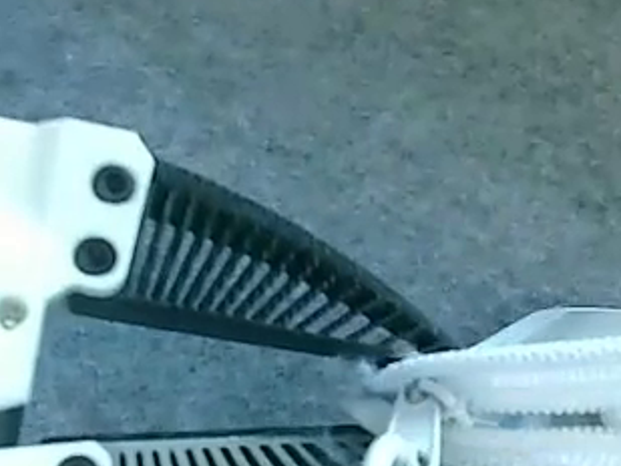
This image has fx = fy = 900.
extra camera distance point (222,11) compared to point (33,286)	37.2 centimetres.
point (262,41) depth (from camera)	47.7 centimetres.
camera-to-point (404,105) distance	43.5 centimetres.
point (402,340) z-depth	15.6 centimetres.
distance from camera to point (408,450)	12.2 centimetres.
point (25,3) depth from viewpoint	50.7 centimetres.
